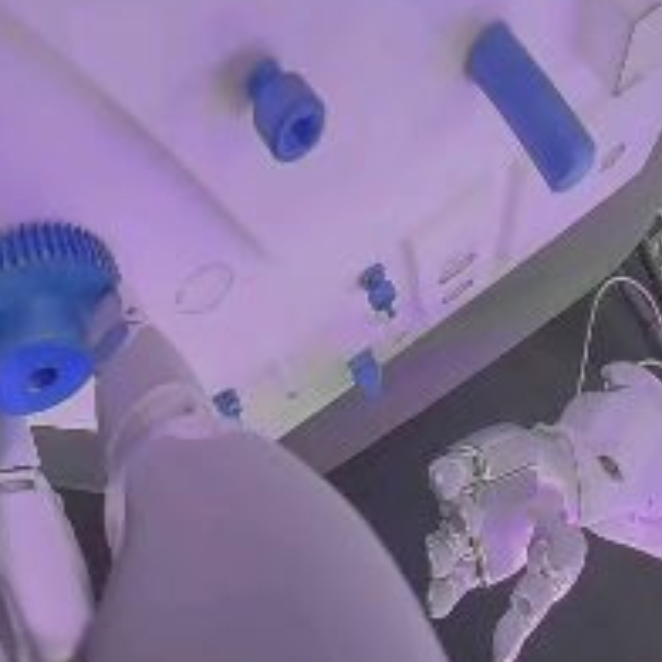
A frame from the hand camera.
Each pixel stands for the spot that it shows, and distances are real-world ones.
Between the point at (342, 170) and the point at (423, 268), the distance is 11.4 cm.
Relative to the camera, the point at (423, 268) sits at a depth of 25.4 cm.
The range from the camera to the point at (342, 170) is 15.0 cm.
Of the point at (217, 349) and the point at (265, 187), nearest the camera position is the point at (265, 187).
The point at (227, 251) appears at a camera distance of 16.1 cm.
